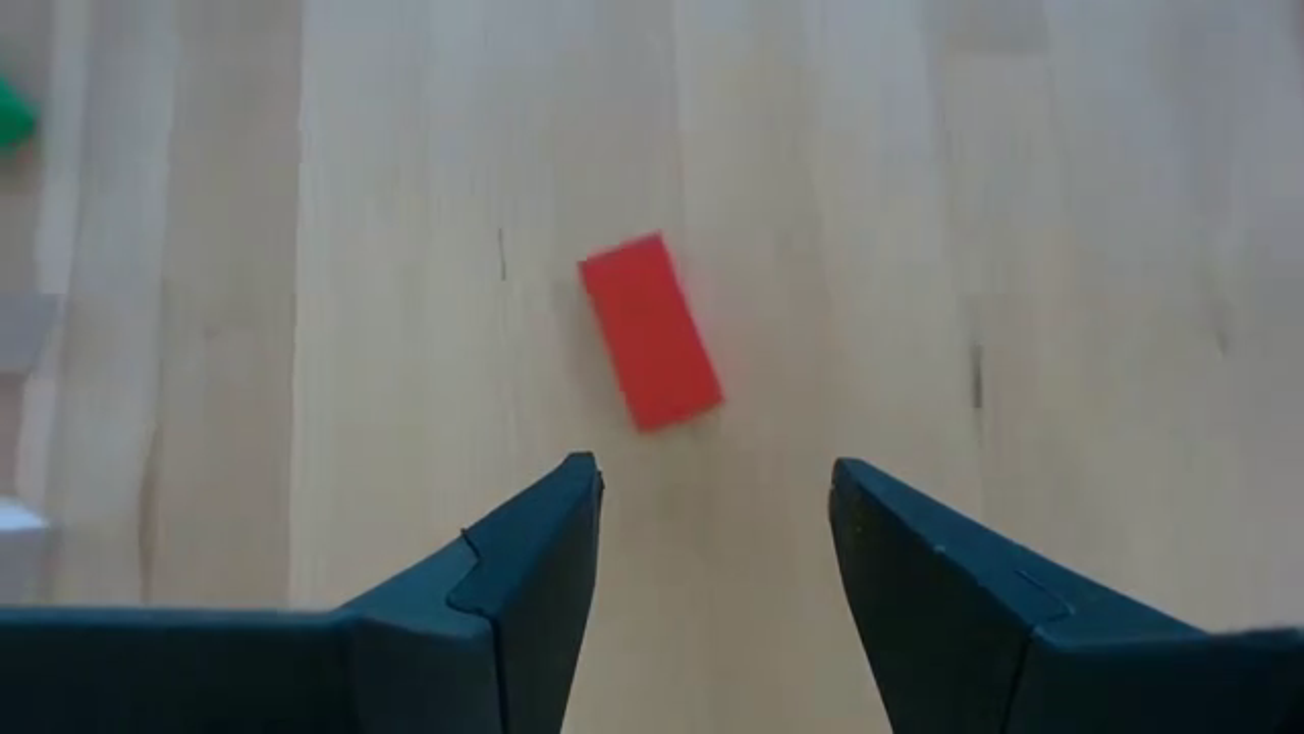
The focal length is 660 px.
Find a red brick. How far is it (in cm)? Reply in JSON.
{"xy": [648, 331], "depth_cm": 22.5}
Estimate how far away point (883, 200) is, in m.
0.244
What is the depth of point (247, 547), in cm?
22.2
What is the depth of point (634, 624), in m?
0.218
